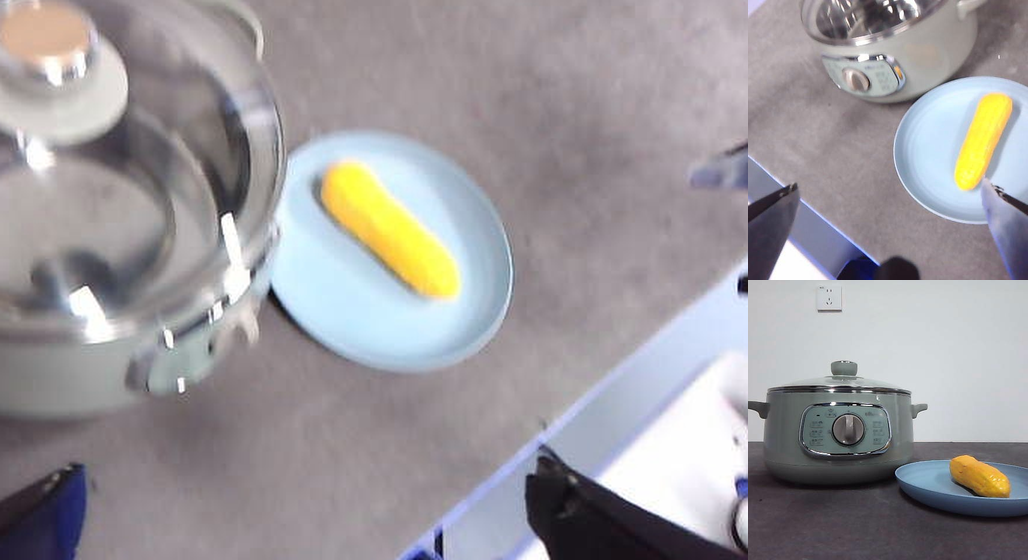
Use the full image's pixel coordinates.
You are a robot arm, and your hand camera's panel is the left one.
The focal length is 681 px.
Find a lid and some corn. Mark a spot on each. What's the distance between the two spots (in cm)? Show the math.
Lid: at (43, 163), depth: about 44.6 cm
Corn: at (389, 228), depth: about 50.5 cm
Gap across the image: about 23.3 cm
Depth gap = 50.5 - 44.6 = 5.9 cm
Distance = sqrt(gap across the image^2 + depth gap^2) = sqrt(23.3^2 + 5.9^2) = 24.0 cm
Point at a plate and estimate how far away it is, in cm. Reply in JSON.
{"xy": [336, 304], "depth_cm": 49.8}
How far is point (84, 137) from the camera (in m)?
0.32
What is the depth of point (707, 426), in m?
0.58
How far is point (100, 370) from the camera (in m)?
0.34
